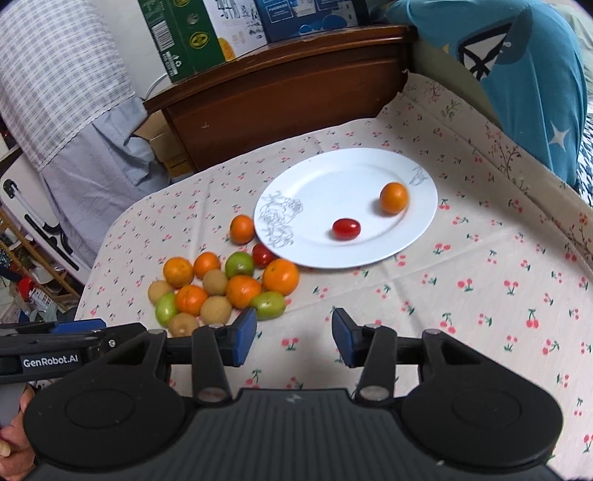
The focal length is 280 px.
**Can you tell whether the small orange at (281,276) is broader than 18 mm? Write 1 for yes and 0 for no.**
1

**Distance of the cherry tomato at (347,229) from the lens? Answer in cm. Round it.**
25 cm from the camera.

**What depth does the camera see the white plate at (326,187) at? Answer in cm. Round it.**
Roughly 33 cm.

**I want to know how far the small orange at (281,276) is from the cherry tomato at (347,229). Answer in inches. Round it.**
Around 3 in, point to point.

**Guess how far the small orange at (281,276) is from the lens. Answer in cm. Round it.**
The depth is 23 cm.

